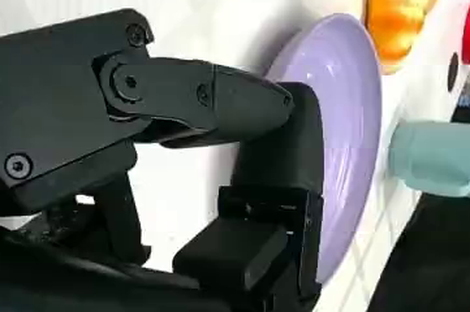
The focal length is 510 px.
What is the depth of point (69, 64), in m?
0.077
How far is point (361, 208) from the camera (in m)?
0.430
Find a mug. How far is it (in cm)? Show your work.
Pixel: (442, 159)
Opposite edges: (438, 195), (444, 121)
Span in pixels = √((444 − 438)² + (195 − 121)²) = 74 px
Actual span ≈ 8.1 cm
Distance from the camera = focal length × actual span / span in pixels = 510 × 8.1 / 74 = 55.8 cm
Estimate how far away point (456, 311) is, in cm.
90.0
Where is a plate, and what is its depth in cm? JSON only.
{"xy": [343, 137], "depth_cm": 41.1}
